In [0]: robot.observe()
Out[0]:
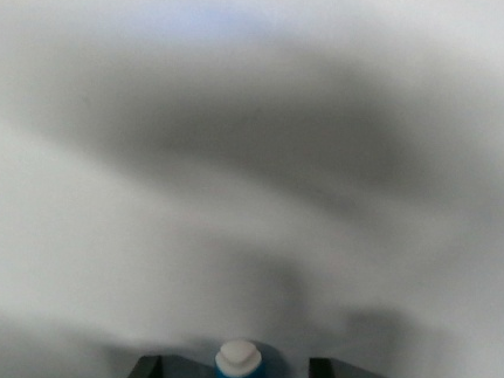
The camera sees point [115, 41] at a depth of 13.2 cm.
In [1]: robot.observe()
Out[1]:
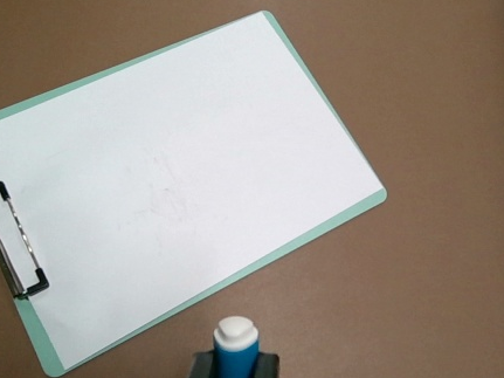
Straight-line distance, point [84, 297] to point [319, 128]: 24.6 cm.
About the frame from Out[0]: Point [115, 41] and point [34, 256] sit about 7.6 cm from each other.
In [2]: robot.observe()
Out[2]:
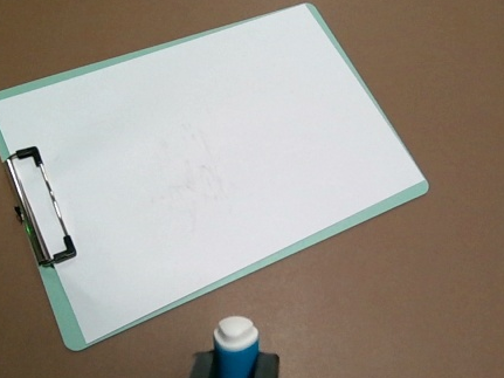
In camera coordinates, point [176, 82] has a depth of 40.1 cm.
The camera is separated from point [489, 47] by 46.0 cm.
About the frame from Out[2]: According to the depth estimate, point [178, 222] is 34.8 cm from the camera.
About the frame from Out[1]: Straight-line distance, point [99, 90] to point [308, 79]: 19.0 cm.
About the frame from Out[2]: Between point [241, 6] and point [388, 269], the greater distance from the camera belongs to point [241, 6].
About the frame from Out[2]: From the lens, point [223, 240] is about 34.5 cm away.
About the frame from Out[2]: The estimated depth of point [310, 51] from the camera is 43.1 cm.
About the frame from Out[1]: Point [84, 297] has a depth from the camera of 34.5 cm.
